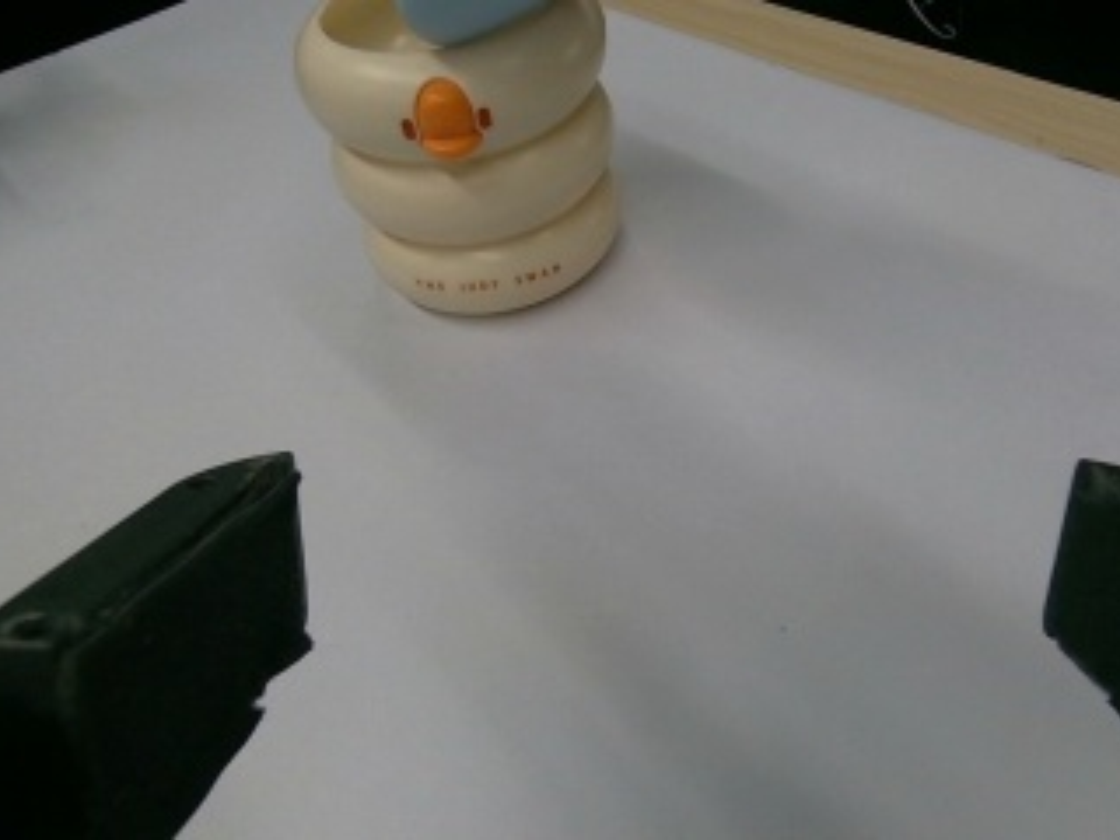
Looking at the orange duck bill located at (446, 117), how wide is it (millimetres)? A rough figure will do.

From the image, the width of the orange duck bill located at (446, 117) is estimated at 17 mm.

